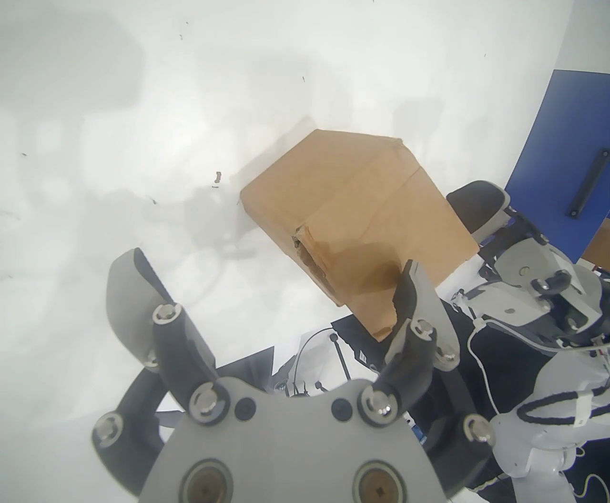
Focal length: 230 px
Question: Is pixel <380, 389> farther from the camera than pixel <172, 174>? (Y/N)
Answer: N

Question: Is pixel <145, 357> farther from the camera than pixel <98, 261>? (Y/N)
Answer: N

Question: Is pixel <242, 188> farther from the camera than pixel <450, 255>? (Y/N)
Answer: Y

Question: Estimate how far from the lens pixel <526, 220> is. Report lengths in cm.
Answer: ~18.0 centimetres

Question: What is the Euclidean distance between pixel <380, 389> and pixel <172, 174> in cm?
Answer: ~15.8 centimetres

